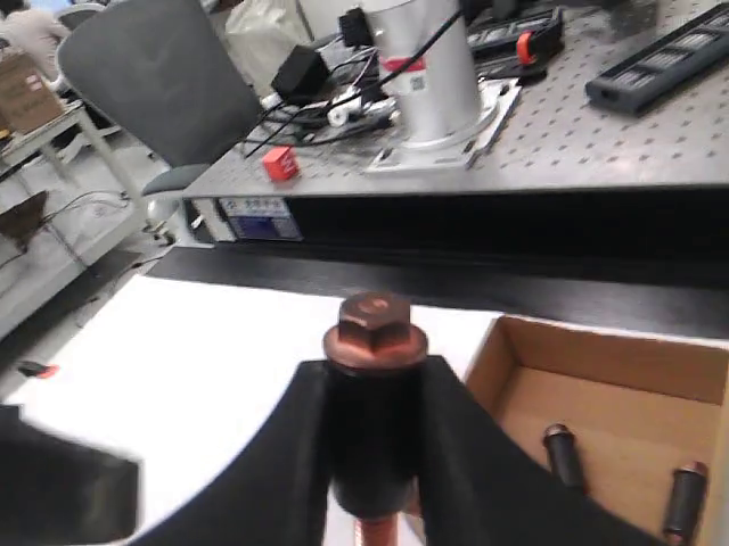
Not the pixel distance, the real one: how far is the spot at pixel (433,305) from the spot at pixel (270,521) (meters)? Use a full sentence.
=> The 3D distance between the spot at pixel (433,305) and the spot at pixel (270,521) comes to 0.364 m.
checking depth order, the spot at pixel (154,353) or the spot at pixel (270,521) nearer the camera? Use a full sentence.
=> Comparing the spot at pixel (154,353) and the spot at pixel (270,521), the smaller distance from the camera belongs to the spot at pixel (270,521).
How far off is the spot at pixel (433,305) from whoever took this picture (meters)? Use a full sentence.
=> The spot at pixel (433,305) appears at a camera distance of 0.428 m.
